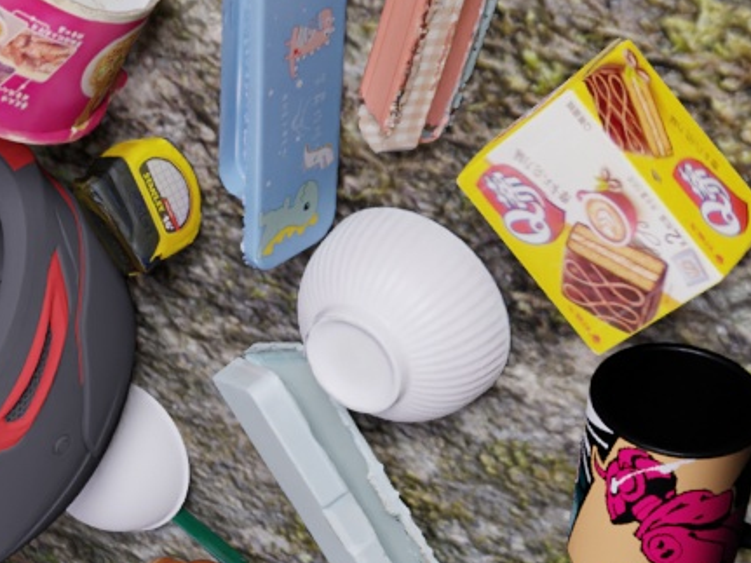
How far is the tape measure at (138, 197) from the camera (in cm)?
87.3
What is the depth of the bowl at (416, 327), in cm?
82.5
